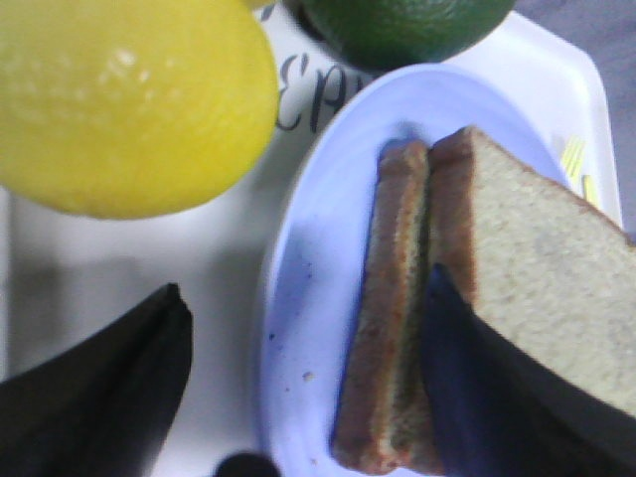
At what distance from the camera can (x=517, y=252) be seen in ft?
0.586

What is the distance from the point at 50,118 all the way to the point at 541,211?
0.569 ft

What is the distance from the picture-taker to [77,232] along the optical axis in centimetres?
13.0

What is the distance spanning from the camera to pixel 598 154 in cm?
36.5

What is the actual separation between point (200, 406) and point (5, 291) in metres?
0.063

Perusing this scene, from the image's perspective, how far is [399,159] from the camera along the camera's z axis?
19.3 cm

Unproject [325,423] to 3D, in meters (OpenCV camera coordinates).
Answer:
(0.002, 0.070, 0.165)

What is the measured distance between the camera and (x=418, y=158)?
19.0 centimetres

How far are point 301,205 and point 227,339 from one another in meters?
0.052

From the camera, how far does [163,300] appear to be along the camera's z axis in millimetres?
100

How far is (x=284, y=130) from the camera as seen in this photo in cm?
18.1

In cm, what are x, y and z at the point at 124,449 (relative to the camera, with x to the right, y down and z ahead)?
(-3.4, 4.1, 8.6)

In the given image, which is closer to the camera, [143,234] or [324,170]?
[143,234]

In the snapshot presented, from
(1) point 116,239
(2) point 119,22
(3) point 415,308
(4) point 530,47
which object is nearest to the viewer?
(2) point 119,22

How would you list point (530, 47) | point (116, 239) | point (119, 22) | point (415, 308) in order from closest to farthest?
point (119, 22)
point (116, 239)
point (415, 308)
point (530, 47)

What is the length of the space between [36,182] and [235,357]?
8.7cm

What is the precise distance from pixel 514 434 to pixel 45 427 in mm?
68

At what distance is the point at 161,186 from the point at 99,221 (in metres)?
0.042

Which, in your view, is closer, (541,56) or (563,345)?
(563,345)

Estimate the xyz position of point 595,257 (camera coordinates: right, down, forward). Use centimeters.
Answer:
(11.4, 1.7, 20.3)

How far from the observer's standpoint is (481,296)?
0.164m

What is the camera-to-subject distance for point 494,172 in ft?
0.610

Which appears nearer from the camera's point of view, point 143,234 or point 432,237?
point 143,234
